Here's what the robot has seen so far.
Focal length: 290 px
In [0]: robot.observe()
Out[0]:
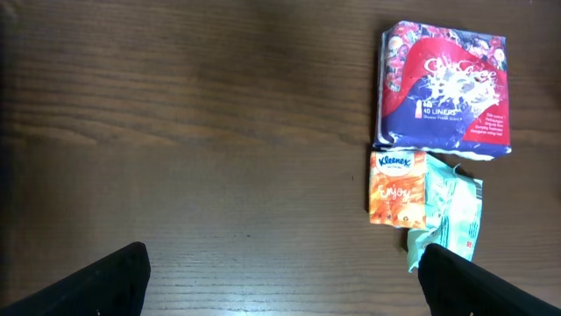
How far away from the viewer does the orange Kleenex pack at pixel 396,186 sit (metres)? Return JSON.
{"value_m": 0.279}

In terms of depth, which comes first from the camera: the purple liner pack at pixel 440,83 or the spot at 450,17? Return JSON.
{"value": "purple liner pack at pixel 440,83"}

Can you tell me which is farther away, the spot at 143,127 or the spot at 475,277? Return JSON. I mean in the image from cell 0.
{"value": "spot at 143,127"}

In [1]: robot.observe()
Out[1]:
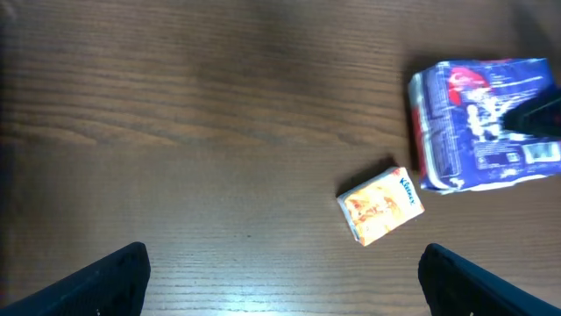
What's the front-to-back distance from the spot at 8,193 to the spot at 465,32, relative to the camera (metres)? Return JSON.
{"value_m": 0.089}

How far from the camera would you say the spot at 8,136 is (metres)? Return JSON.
{"value_m": 0.263}

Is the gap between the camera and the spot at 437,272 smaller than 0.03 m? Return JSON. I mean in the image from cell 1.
{"value": false}

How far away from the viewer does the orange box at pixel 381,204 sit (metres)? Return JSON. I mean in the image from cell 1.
{"value_m": 0.284}

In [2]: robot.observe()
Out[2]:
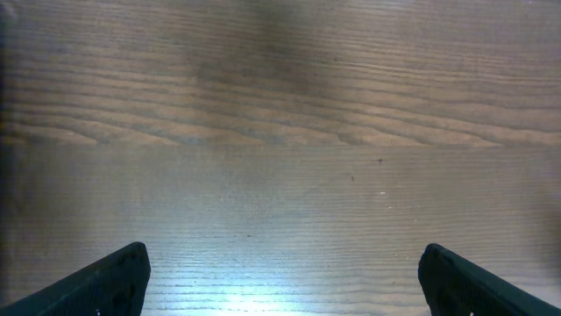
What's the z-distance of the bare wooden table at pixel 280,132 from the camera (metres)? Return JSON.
{"value_m": 0.301}

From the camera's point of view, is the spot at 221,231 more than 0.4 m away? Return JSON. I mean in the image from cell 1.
{"value": false}

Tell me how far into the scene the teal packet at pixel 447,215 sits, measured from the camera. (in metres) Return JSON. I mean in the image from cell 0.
{"value_m": 0.286}

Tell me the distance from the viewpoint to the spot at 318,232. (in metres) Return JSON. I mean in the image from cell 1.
{"value_m": 0.299}

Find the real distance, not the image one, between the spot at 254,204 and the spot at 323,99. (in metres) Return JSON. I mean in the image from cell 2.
{"value_m": 0.134}

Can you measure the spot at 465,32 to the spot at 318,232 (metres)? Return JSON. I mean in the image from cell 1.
{"value_m": 0.303}

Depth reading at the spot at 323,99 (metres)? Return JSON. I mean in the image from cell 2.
{"value_m": 0.311}

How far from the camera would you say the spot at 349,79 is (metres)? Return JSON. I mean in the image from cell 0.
{"value_m": 0.315}

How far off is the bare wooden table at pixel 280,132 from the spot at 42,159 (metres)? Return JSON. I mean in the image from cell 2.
{"value_m": 0.229}

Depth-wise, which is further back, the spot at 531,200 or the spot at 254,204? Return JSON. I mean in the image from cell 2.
{"value": "spot at 531,200"}

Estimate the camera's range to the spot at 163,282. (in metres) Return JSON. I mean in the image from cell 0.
{"value_m": 0.270}

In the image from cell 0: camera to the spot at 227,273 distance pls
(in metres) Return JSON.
{"value_m": 0.280}

